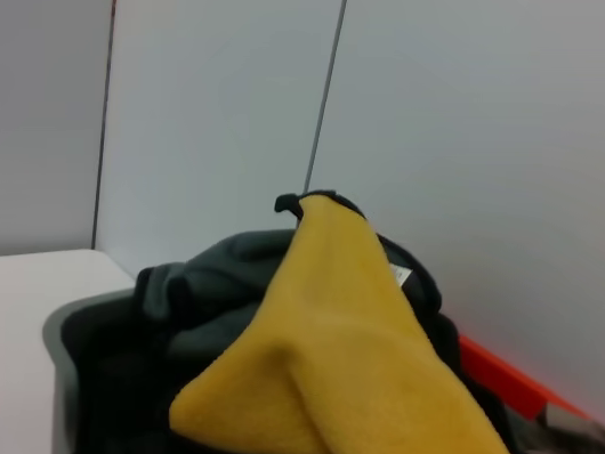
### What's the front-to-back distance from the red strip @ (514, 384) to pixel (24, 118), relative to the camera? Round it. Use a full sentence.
The depth of pixel (24, 118) exceeds that of the red strip @ (514, 384) by 0.37 meters.

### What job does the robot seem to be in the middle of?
It seems to be handling or sorting pieces of cloth at a dark container.

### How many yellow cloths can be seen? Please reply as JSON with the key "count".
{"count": 1}

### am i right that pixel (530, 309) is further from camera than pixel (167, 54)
no

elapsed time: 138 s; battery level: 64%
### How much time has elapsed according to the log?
The elapsed time is 138 s.

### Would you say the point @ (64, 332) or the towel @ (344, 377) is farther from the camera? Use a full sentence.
Seen from the camera, of the point @ (64, 332) and the towel @ (344, 377) the further one is the point @ (64, 332).

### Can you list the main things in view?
Yellow cloth, dark fabric, dark container, white surface, red strip, pale wall panels

